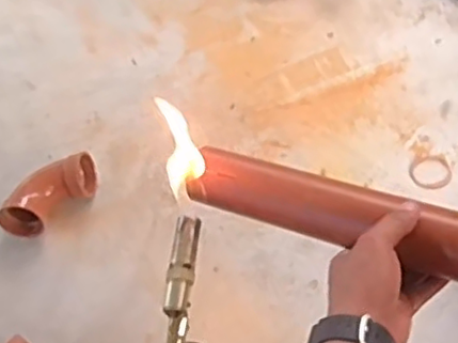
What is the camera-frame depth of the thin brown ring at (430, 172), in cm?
99.0
